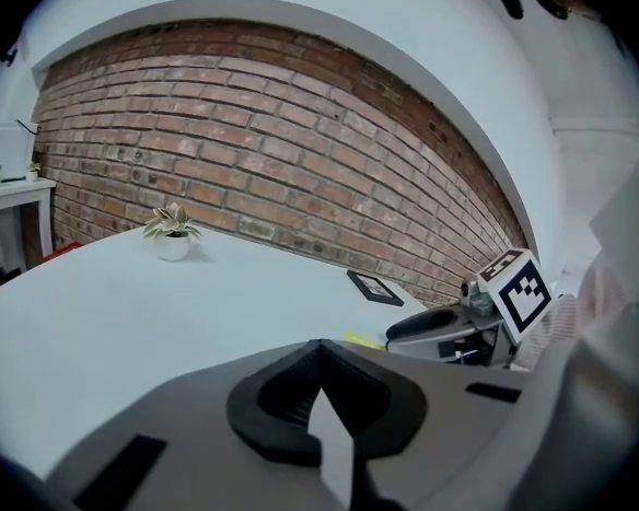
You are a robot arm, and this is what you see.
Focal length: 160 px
depth of the point at (x=196, y=358) ... 109 mm
depth at the point at (x=388, y=331) ... 217 mm
the point at (x=364, y=186) depth from viewpoint ... 482 mm
the point at (x=337, y=247) distance to camera ... 526 mm
more distant: the point at (x=398, y=350) or the point at (x=217, y=338) ... the point at (x=398, y=350)
viewer distance to the point at (x=257, y=228) ... 454 mm
